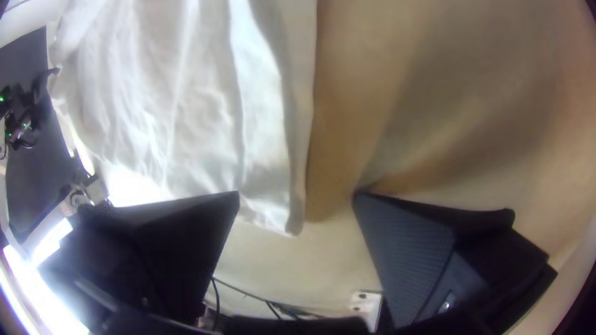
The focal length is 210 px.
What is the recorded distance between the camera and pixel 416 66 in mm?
75

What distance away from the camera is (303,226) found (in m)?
0.138

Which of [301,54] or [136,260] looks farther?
[301,54]

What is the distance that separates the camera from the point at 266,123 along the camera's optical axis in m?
0.101

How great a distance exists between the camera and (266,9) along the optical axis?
0.259ft

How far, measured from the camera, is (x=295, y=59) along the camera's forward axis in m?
0.090

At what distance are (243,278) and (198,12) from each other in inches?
10.97

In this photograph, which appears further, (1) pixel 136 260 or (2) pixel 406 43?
(2) pixel 406 43

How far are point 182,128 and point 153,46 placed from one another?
61mm

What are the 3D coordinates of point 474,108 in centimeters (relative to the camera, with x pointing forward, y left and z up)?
(7.2, -8.0, 1.5)

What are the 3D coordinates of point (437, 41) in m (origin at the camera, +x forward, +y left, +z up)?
(0.067, -0.057, 0.042)

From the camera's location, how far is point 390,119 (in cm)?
8.9

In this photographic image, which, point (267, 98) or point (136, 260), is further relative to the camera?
point (267, 98)

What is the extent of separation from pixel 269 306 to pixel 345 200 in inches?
9.99

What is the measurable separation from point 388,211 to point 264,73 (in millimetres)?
79

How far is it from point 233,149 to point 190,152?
0.036 meters

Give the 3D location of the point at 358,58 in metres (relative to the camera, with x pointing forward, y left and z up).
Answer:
(0.083, -0.025, 0.036)

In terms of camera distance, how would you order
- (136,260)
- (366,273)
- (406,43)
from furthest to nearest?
(366,273) → (406,43) → (136,260)

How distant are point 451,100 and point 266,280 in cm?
23.9

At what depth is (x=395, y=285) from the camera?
0.229 ft

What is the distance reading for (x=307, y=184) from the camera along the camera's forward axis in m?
0.121

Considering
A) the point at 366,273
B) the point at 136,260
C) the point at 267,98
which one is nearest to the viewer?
the point at 136,260

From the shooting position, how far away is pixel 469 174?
0.084 metres
